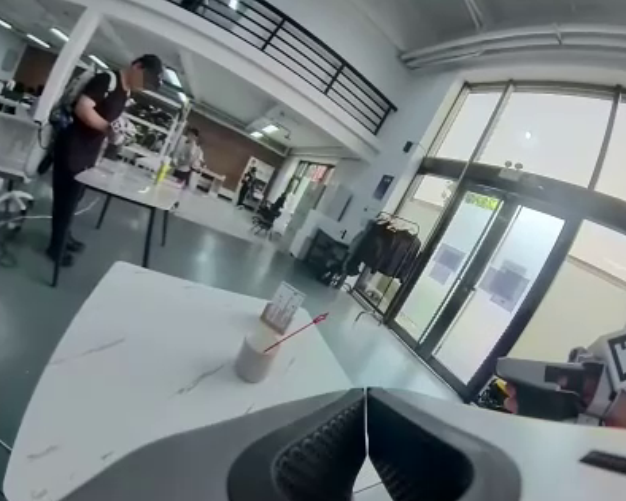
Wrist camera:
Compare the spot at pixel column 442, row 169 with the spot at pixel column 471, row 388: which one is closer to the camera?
The spot at pixel column 471, row 388
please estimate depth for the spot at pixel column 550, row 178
1.99 m
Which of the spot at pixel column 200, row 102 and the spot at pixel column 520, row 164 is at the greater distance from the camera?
The spot at pixel column 200, row 102
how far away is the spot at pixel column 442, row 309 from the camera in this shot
2.71 m
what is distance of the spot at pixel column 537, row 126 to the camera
2.28 m
